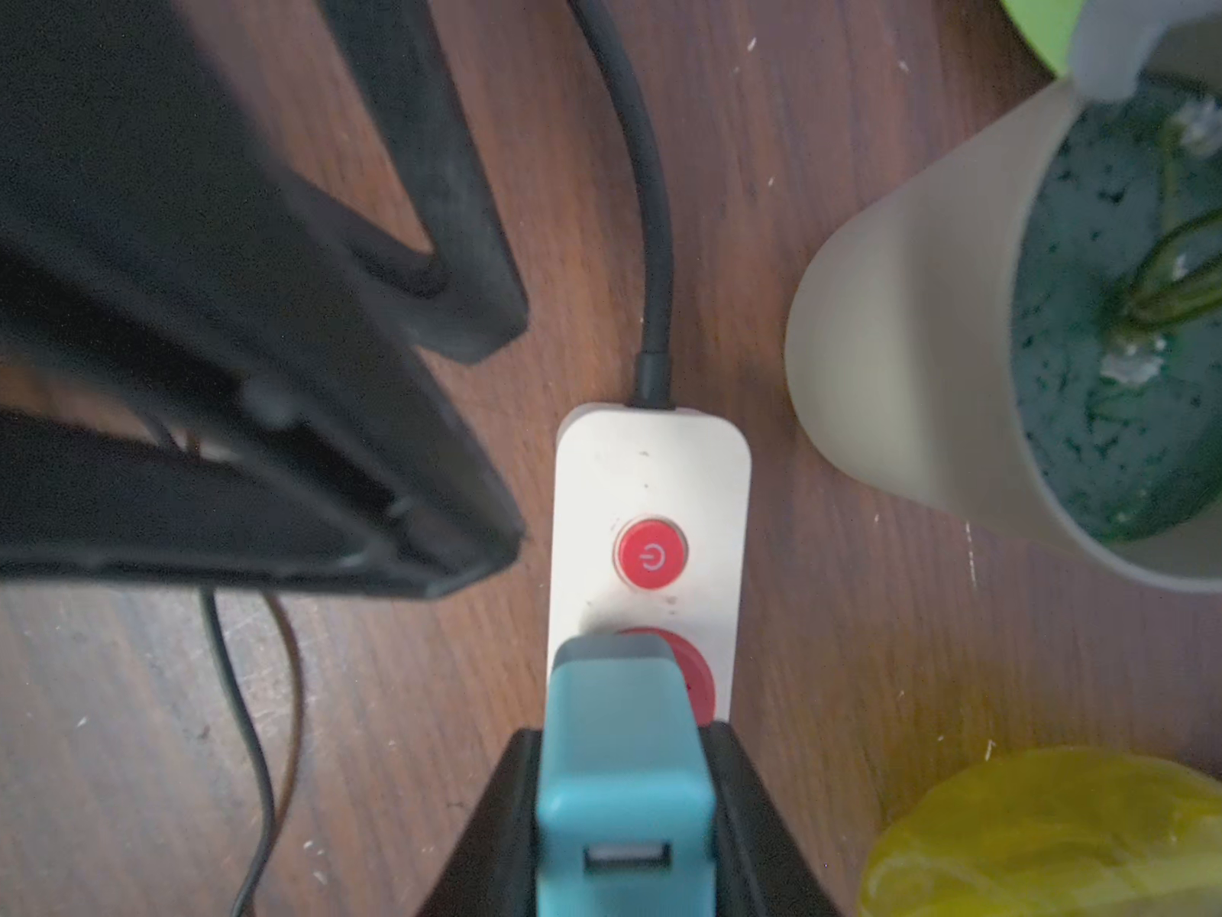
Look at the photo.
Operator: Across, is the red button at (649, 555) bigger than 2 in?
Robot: Nope.
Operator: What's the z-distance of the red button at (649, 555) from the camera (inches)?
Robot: 4.8 in.
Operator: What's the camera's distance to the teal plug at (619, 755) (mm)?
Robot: 77 mm.
